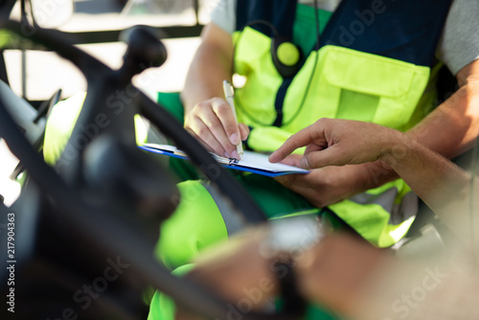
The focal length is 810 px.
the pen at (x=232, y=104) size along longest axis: 0.14 m
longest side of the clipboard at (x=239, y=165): 0.27 m
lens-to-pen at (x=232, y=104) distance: 1.46 m
